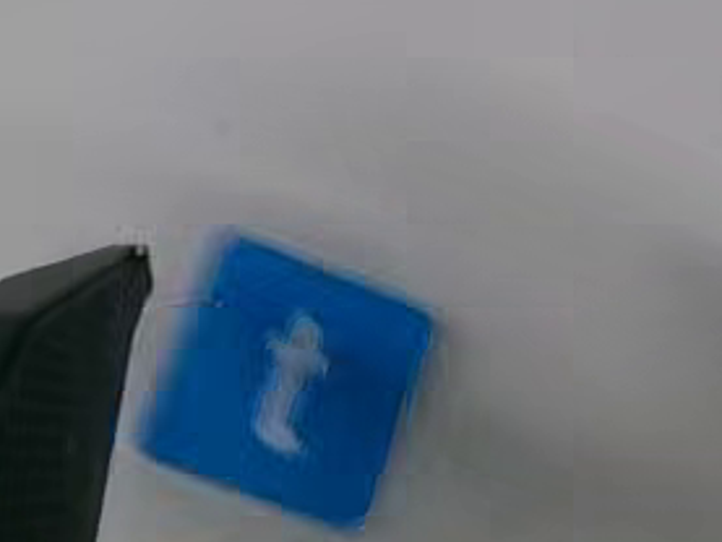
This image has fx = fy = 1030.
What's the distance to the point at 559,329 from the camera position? 6.0 inches, roughly.
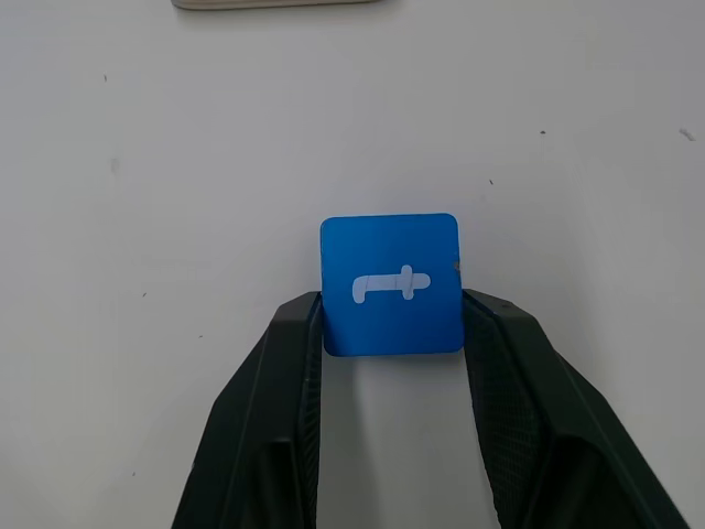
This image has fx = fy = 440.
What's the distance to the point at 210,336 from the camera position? 4.2 inches, roughly.
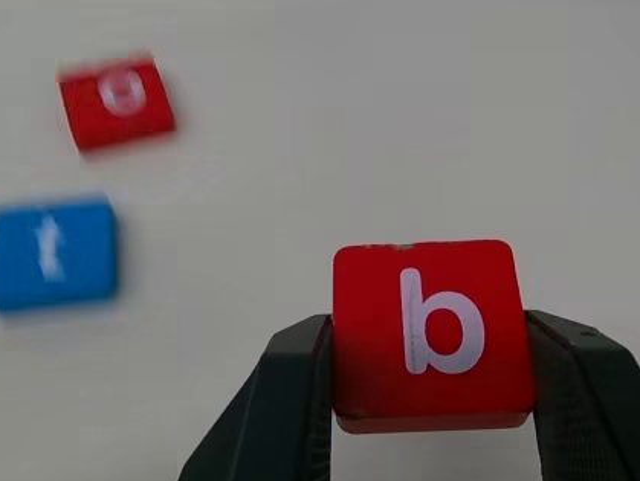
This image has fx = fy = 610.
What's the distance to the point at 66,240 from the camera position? 7.2 inches, roughly.
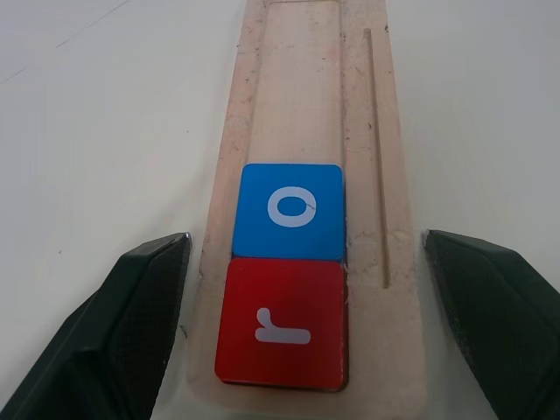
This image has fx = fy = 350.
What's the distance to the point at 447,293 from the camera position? 3.4 inches, roughly.
